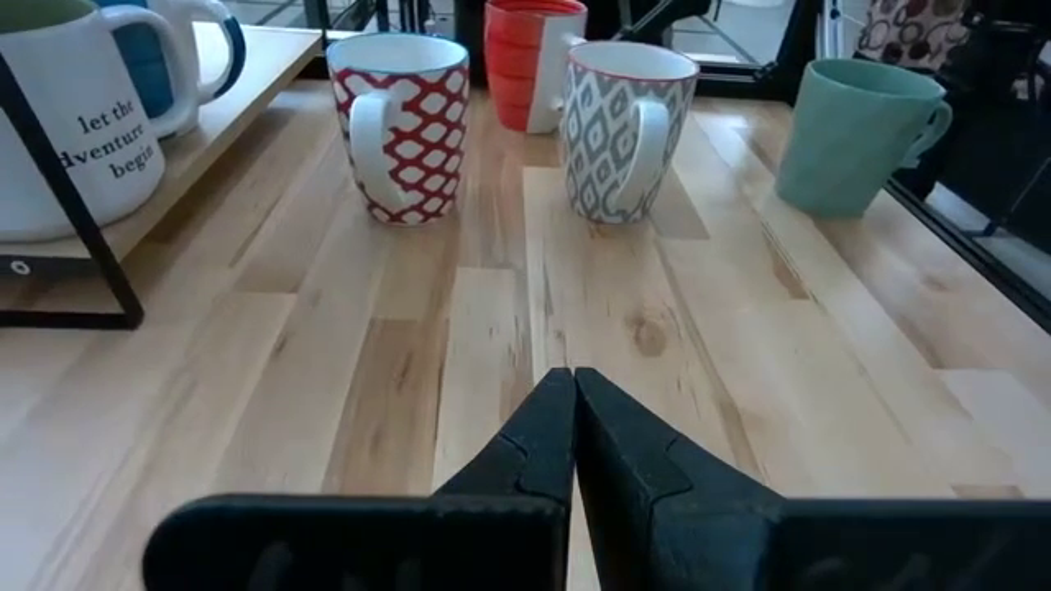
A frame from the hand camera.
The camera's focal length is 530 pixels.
In the camera image, is it false that the blue mug located at [148, 64] isn't on the red-patterned mug located at [414, 120]'s left? yes
With a gradient filter shading the upper part of the frame, which of the red-patterned mug located at [414, 120] or the red mug located at [534, 27] receives heavier shading? the red mug
Suppose the image is mirrored top-to-bottom; is the red-patterned mug located at [414, 120] then positioned lower in it than the red mug located at [534, 27]? no
To make space for a caption beside the blue mug located at [148, 64], away from the red-patterned mug located at [414, 120], should the image be padded on the left or right edge? left
